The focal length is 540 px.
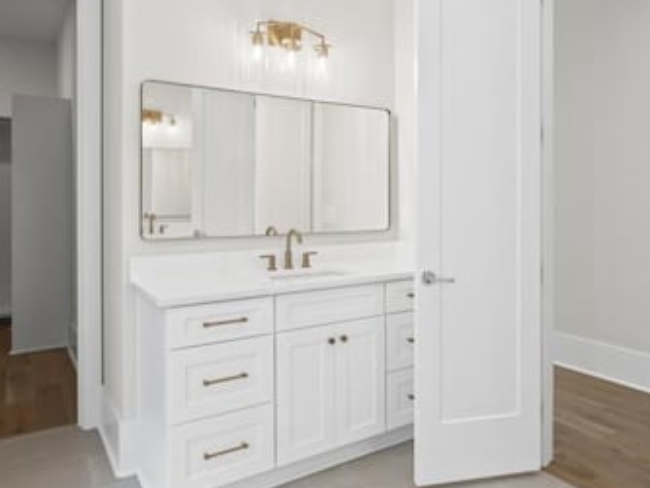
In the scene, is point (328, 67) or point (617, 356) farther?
point (617, 356)

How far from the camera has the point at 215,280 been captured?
2461 millimetres

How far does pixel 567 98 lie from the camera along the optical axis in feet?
12.3

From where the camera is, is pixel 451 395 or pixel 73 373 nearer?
pixel 451 395

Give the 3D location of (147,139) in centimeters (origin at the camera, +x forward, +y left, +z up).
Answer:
(245, 81, 48)

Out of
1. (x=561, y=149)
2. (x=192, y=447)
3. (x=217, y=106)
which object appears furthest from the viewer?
(x=561, y=149)

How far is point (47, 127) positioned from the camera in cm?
444

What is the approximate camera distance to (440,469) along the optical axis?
2291 millimetres

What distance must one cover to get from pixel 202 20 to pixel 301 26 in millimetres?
551

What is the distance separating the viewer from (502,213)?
7.44 feet

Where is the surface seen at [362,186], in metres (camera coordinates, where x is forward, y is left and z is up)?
(3.14, -0.22, 0.35)

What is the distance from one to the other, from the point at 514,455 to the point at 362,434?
661 mm

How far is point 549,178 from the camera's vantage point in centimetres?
237

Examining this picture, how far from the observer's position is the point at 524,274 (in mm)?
2319

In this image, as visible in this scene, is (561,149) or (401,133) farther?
(561,149)

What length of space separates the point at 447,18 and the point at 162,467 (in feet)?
6.78

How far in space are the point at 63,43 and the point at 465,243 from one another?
3.82 meters

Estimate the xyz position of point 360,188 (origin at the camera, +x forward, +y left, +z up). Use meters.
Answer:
(3.13, -0.21, 0.33)

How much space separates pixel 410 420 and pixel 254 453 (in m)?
0.83

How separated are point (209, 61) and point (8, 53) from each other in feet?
11.5

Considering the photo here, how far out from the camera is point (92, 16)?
2.72 meters

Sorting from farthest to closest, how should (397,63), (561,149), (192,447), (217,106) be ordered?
(561,149) → (397,63) → (217,106) → (192,447)

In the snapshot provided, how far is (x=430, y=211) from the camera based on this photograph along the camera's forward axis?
7.15 feet
